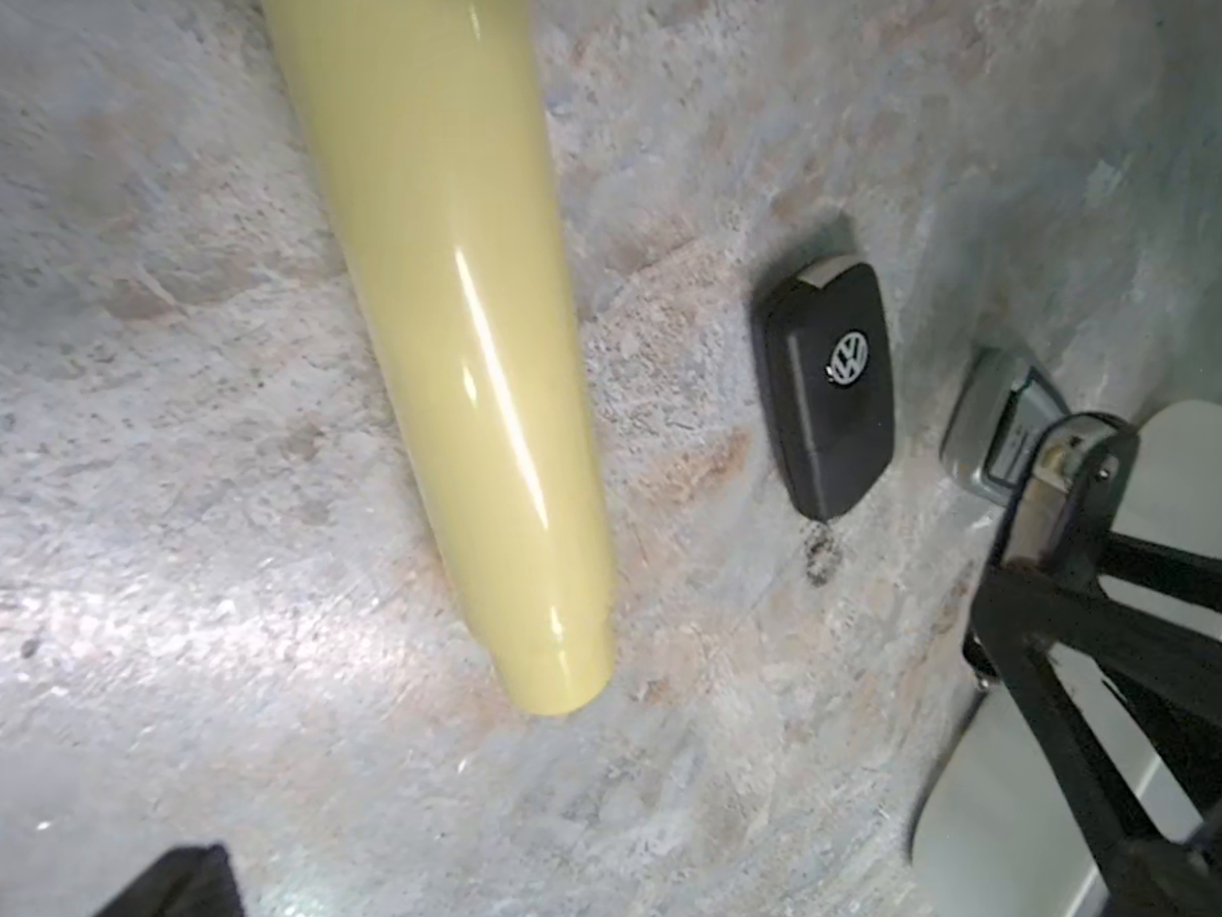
<question>Estimate the physical length of the black flip key from the picture.
A. 111 mm
B. 63 mm</question>
<answer>B</answer>
<question>The black flip key — depth?
A. 104 mm
B. 205 mm
C. 405 mm</question>
<answer>B</answer>
